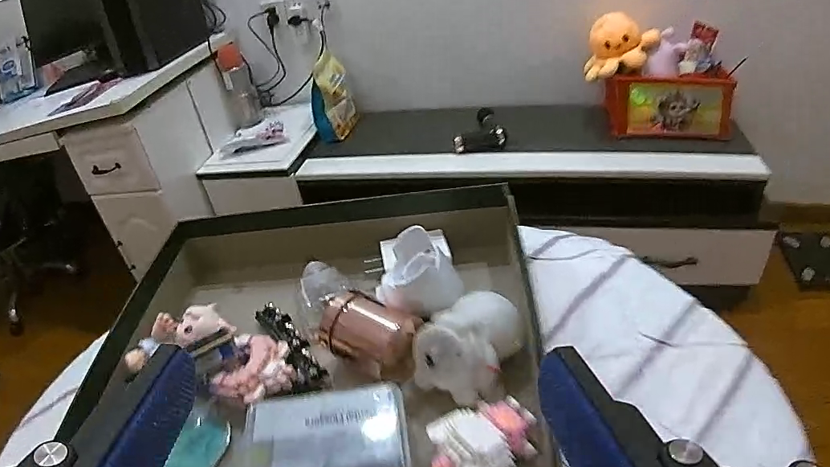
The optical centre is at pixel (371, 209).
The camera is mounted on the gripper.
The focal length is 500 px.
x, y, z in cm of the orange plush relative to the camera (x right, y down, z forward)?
(59.3, -42.1, 100.2)
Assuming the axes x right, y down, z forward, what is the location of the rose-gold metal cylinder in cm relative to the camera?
(-0.1, 6.5, 29.5)
